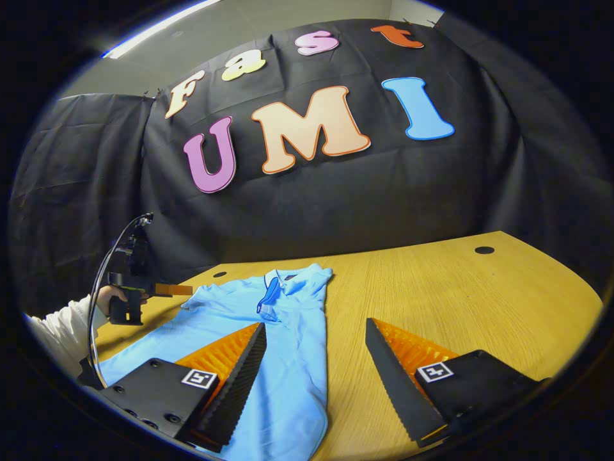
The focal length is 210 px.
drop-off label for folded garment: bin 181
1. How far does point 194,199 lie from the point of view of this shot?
About 74.9 centimeters.
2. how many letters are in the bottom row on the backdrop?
three letters
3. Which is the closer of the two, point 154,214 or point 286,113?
Point 286,113, by the look of it.
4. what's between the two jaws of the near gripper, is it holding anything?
nothing, it's open and empty
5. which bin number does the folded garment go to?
The folded garment goes to bin 181.
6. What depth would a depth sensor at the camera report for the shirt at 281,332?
It's 28.6 centimeters away.
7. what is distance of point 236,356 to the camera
Depth: 8.6 centimeters.
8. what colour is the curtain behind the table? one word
black
